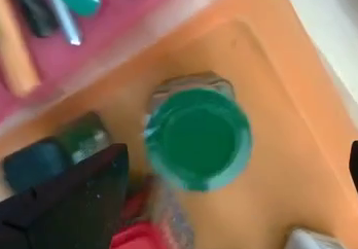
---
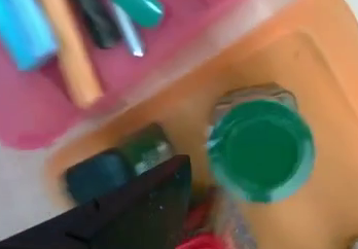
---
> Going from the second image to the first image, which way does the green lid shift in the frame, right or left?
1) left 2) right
1
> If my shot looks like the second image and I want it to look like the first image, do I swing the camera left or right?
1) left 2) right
2
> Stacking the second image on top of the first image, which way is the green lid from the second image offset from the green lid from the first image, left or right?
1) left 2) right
2
